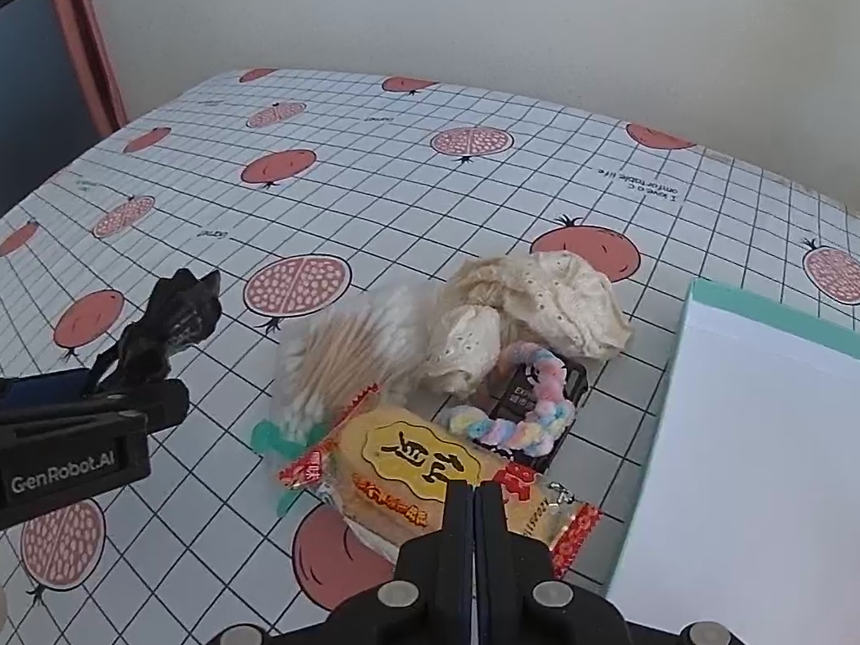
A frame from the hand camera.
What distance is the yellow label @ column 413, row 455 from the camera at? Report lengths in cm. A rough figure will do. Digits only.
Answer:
16
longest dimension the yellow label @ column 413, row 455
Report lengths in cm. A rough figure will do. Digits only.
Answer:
4
